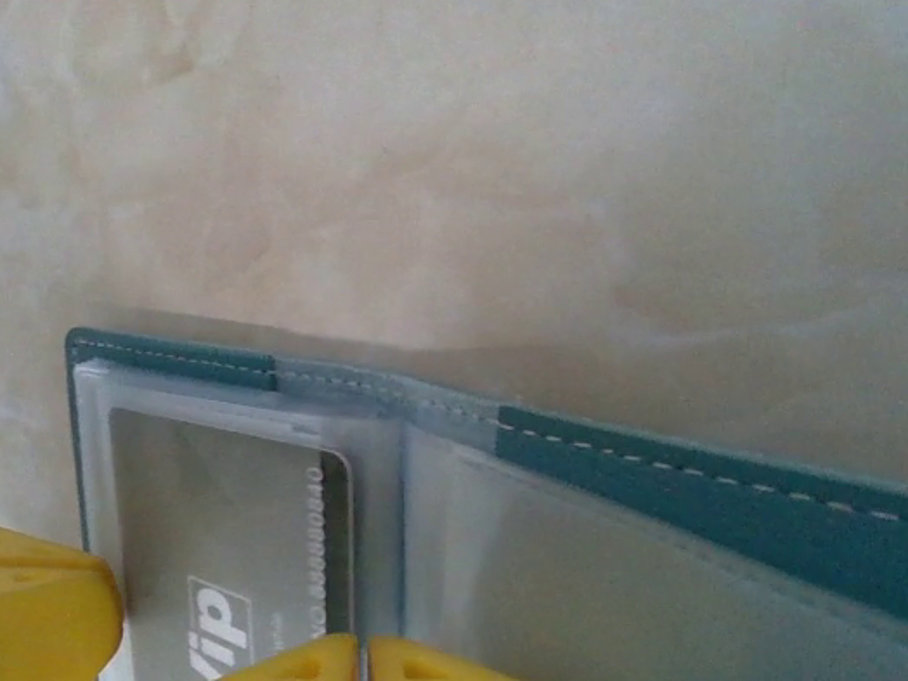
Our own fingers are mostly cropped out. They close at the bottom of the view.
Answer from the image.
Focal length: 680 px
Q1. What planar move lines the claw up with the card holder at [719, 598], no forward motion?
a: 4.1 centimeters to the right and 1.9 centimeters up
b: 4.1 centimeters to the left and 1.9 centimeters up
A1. a

